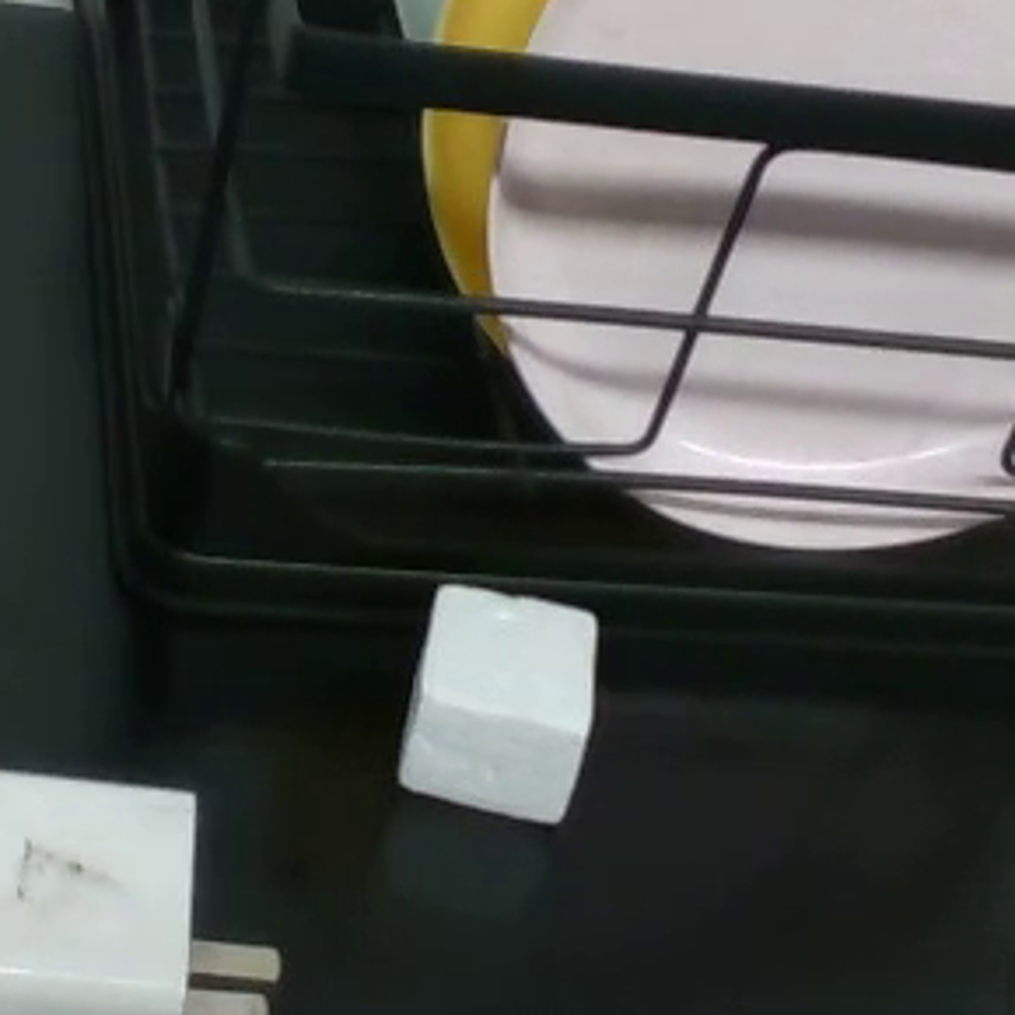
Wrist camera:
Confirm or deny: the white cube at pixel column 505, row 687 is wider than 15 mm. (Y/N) Y
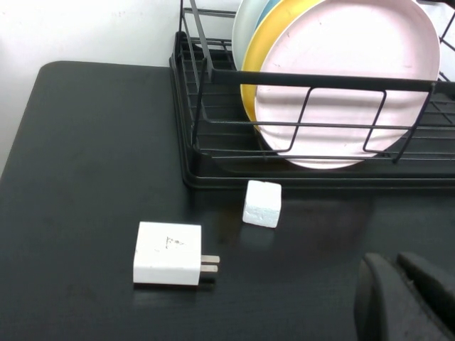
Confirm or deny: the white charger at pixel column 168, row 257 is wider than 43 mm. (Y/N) Y
